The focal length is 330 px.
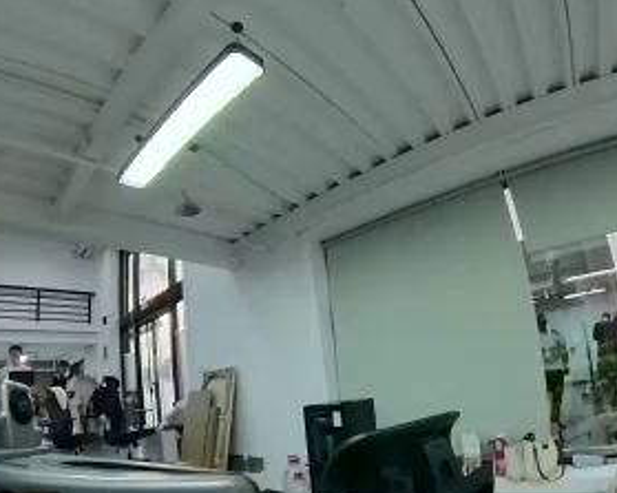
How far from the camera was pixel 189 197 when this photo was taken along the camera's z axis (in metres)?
2.41

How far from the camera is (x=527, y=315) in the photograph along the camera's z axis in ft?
6.90

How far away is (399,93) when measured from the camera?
2.20 meters

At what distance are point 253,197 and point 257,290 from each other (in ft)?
3.39

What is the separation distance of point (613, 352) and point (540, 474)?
98.9cm

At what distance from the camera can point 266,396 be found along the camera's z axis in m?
3.15

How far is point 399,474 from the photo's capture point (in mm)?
476

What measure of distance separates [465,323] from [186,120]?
2272mm

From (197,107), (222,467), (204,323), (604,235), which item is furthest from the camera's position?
(204,323)

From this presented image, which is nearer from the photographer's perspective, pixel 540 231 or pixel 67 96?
pixel 67 96

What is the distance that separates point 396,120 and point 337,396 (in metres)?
2.35

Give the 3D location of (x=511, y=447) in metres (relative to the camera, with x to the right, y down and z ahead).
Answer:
(1.383, 1.263, 1.728)

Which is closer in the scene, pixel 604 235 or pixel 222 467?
pixel 604 235

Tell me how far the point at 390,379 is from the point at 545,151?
7.141ft

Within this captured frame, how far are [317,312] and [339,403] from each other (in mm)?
1080

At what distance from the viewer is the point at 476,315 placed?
2328 mm

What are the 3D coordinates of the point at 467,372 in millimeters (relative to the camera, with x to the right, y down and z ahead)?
(1215, 901, 2237)

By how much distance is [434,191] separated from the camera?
9.016 ft

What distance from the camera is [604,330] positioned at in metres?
1.80

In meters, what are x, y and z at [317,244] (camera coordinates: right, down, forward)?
(0.087, -0.025, 3.399)

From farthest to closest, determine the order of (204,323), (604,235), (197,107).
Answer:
(204,323), (604,235), (197,107)

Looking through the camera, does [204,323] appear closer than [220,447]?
No

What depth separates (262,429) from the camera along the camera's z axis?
3.07 metres
